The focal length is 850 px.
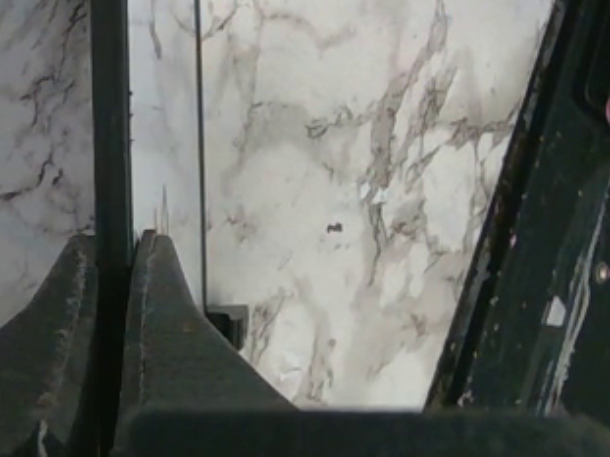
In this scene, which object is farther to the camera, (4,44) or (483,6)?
(483,6)

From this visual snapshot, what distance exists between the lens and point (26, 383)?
8.1cm

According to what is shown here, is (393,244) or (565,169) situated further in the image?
(565,169)

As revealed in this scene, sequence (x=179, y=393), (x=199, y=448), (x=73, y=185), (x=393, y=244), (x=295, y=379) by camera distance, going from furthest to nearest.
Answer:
(x=393, y=244) → (x=295, y=379) → (x=73, y=185) → (x=179, y=393) → (x=199, y=448)

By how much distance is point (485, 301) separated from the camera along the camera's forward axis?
477 mm

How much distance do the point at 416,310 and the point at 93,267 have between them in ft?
1.104

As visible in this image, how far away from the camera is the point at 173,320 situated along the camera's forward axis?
0.335ft

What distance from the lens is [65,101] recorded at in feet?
1.047

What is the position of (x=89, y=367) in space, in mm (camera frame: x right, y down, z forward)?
(-22, 14, 87)

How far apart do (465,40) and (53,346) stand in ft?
1.336

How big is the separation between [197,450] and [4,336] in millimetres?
66

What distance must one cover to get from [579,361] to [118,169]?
1.463 feet

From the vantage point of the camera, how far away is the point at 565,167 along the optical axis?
0.515 metres

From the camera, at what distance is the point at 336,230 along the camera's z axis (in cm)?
41.0

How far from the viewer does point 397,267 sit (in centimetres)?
43.5

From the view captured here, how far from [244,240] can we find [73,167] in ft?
0.286

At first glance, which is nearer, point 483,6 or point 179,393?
point 179,393

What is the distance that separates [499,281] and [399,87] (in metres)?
0.122

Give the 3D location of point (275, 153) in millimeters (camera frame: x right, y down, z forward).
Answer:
(-14, -34, 386)

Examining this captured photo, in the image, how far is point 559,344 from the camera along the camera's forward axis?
513 mm

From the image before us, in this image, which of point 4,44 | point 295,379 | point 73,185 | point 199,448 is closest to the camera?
point 199,448

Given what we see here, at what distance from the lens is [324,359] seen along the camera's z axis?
40.6cm

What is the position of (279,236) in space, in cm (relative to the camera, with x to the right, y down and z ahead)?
(-1.3, 0.3, 38.8)
